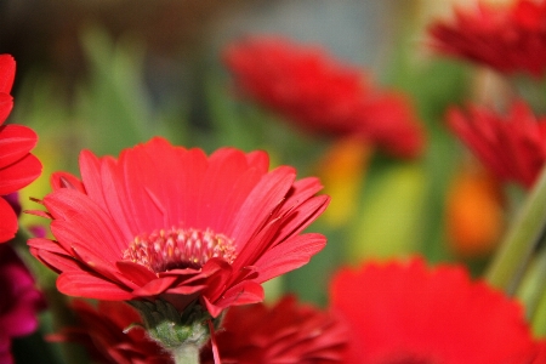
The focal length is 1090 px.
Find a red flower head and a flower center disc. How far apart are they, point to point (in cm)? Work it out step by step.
Red flower head: pixel (177, 226), depth ≈ 32.6 cm
Flower center disc: pixel (178, 249), depth ≈ 33.0 cm
Gap across the image ≈ 0.7 cm
Depth gap = 33.0 - 32.6 = 0.4 cm
Total distance = √(gap across the image² + depth gap²) = √(0.7² + 0.4²) = 0.8 cm
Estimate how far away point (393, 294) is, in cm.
37.6
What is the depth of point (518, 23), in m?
0.353
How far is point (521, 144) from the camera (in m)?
0.353
